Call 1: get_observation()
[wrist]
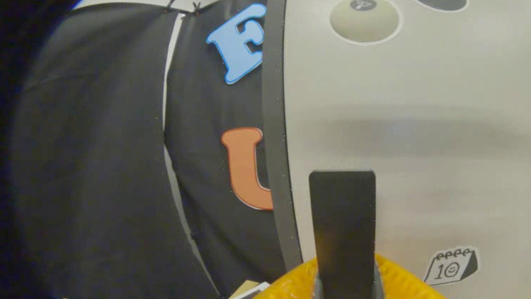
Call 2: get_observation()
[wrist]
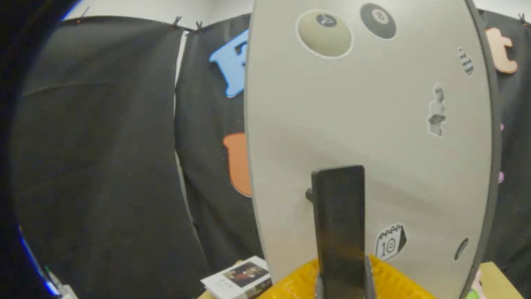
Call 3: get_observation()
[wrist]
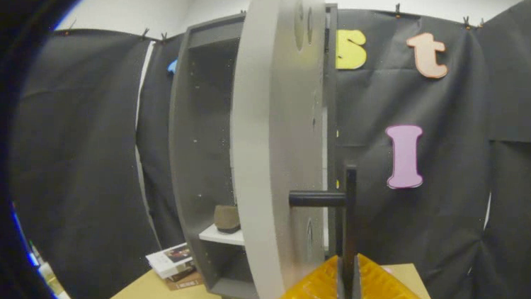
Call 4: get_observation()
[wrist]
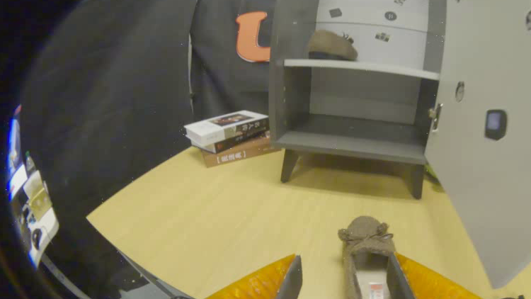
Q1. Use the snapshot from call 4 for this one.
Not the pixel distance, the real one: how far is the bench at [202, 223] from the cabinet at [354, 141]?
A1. roughly 0.399m

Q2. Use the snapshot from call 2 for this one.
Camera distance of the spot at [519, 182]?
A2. roughly 0.472m

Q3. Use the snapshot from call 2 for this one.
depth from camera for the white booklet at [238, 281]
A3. roughly 0.610m

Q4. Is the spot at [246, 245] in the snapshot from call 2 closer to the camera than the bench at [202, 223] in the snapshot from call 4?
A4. no

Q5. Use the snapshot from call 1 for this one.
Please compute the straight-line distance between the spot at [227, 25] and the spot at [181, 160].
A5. roughly 0.658m

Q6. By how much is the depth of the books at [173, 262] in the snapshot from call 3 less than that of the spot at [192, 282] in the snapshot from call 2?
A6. 0.220m

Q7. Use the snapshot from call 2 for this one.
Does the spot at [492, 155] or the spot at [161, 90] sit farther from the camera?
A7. the spot at [161, 90]

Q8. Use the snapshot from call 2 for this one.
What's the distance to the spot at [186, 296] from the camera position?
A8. roughly 0.892m

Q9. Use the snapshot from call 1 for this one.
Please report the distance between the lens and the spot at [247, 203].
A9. roughly 0.723m

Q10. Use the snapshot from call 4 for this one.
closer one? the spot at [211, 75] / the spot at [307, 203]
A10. the spot at [307, 203]

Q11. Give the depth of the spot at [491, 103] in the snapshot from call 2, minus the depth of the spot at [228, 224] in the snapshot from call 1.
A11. -0.555m

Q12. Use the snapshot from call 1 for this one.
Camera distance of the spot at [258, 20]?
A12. roughly 0.786m

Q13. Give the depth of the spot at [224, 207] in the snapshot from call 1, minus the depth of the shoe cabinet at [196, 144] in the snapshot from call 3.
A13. 0.142m

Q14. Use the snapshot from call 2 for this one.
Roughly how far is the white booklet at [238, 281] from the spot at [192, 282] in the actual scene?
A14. roughly 0.543m

